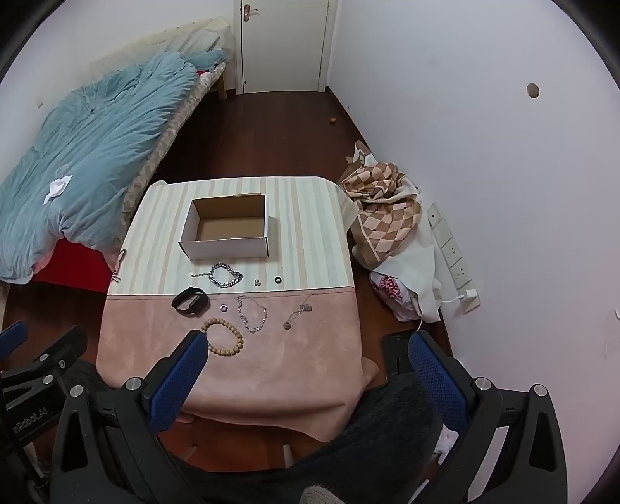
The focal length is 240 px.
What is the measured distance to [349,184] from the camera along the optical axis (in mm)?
932

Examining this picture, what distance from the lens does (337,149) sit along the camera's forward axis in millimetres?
1501

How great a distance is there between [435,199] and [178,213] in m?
0.91

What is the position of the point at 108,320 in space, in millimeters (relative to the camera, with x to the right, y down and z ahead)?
(-451, 128, 387)

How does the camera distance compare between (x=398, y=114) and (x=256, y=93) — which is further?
(x=256, y=93)

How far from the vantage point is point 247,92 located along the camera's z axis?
198.8cm

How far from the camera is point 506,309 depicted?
518mm

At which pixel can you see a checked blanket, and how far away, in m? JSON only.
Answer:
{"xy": [388, 206], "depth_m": 0.926}

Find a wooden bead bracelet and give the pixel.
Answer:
(225, 338)

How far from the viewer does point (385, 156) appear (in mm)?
1213

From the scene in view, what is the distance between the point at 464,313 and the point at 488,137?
1.985ft

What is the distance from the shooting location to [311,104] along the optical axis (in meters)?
1.88

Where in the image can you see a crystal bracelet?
(252, 313)

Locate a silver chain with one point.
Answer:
(225, 276)

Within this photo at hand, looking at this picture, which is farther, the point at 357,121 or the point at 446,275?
the point at 357,121

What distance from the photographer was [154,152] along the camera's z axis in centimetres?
70.0

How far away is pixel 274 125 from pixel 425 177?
4.191 ft

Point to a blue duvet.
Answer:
(89, 155)

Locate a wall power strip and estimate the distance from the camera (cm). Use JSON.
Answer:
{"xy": [452, 252], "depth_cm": 77.4}

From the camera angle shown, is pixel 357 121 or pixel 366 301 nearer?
pixel 366 301

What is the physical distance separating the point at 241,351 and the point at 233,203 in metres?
0.32

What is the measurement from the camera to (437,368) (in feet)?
0.26

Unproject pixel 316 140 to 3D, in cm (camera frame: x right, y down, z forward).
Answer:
(5.3, -87.6, 154.0)
